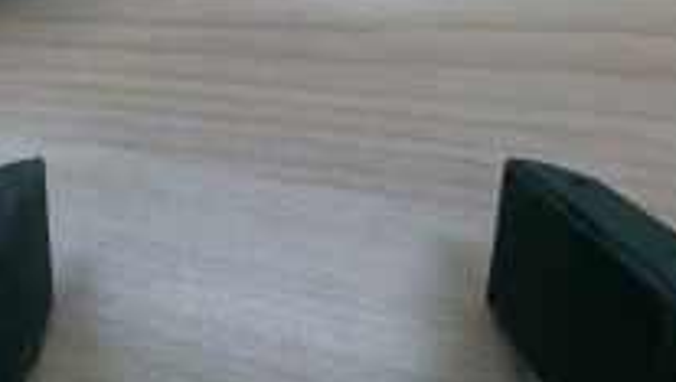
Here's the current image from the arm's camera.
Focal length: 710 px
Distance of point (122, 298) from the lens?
The depth is 103 millimeters.
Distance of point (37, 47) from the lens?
The depth is 121 millimeters.
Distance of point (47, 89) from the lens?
The depth is 118 millimeters.
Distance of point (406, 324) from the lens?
The depth is 108 millimeters.
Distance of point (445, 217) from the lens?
The depth is 117 millimeters.
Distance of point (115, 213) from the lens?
The depth is 109 millimeters.
